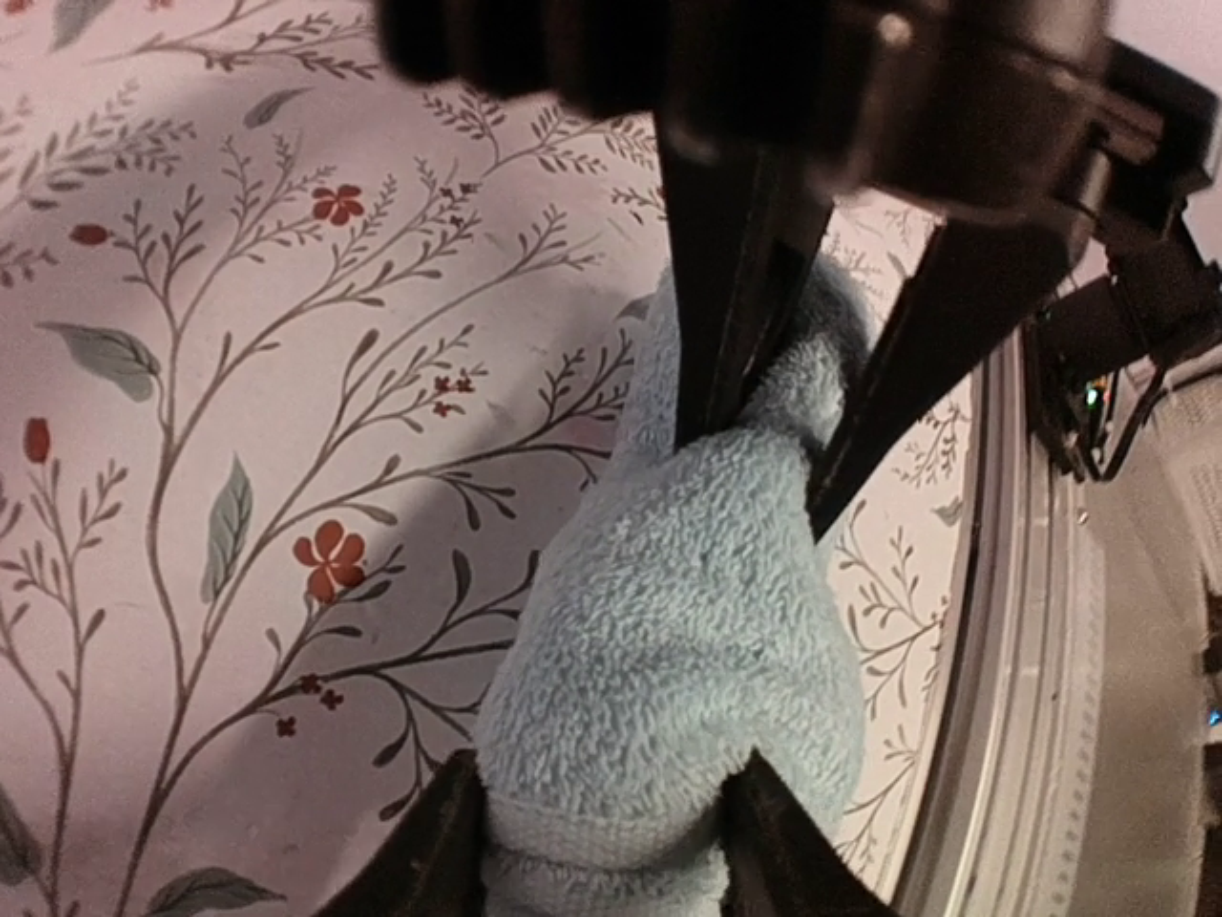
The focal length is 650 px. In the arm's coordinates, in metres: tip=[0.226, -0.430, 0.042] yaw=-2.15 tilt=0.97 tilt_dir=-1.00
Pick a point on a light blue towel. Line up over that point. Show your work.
Light blue towel: pixel (684, 644)
Going straight down, the gripper lands at: (514, 761)
Offset right in the image: about 0.001 m
Offset up in the image: about 0.020 m
Image right, in the arm's axes = (cos(yaw), sin(yaw)) = (cos(-2.15), sin(-2.15)) = (-0.547, -0.837)
Image up, in the arm's axes = (-sin(yaw), cos(yaw)) = (0.837, -0.547)
Move = offset right * image right + offset up * image up = 0.001 * (-0.547, -0.837) + 0.020 * (0.837, -0.547) = (0.016, -0.012) m
New position = tip + move = (0.226, -0.430) + (0.016, -0.012) = (0.242, -0.442) m
Distance to move = sqrt(0.016^2 + (-0.012)^2) = 0.02000 m
Lined up before the move (within 0.02 m)? 0.02000 >= 0.02, so no
